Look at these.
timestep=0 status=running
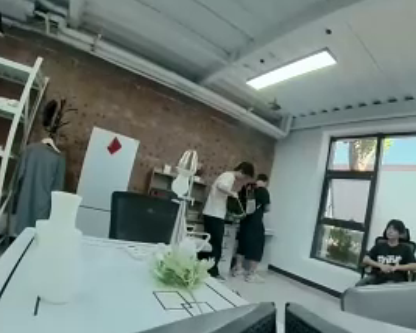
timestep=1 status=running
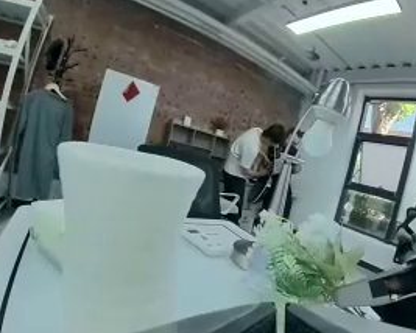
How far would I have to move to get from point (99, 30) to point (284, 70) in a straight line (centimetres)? 243 centimeters
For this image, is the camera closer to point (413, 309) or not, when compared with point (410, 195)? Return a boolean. True
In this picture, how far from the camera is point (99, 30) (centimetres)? 251 centimeters
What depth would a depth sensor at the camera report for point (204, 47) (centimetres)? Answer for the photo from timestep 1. 308 centimeters
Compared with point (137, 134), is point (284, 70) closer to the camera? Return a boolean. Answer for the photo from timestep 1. False
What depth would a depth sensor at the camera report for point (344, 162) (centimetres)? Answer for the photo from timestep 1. 311 centimeters
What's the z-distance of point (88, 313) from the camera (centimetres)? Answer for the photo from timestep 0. 39 centimeters
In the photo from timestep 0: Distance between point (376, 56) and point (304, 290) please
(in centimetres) 324 centimeters
